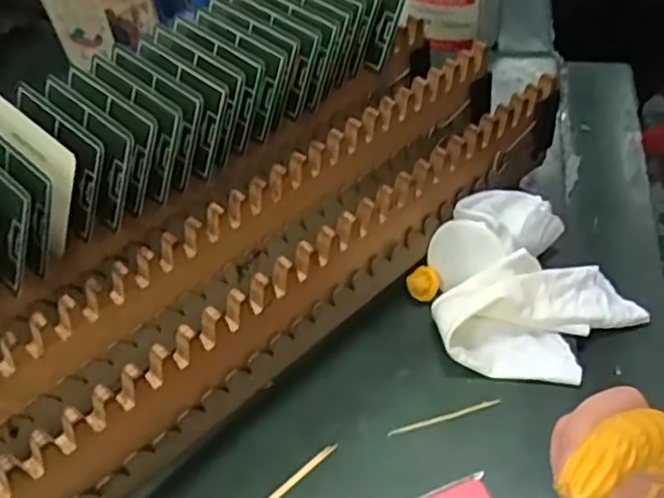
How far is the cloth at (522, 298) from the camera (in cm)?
38.6
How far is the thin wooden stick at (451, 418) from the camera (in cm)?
35.9
